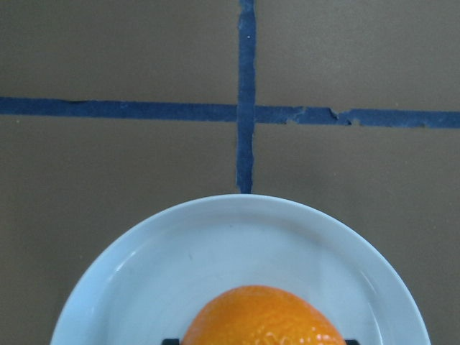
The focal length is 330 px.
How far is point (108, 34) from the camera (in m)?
0.185
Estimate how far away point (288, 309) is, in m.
0.143
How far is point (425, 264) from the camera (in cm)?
18.1
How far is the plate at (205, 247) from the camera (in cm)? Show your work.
True size ~ 14.9 cm
Edge pixels: (88, 269), (393, 269)
Size in pixels = 393 - 88 = 305 px
Depth = focal length * true size / size in pixels = 330 * 14.9 / 305 = 16.1 cm
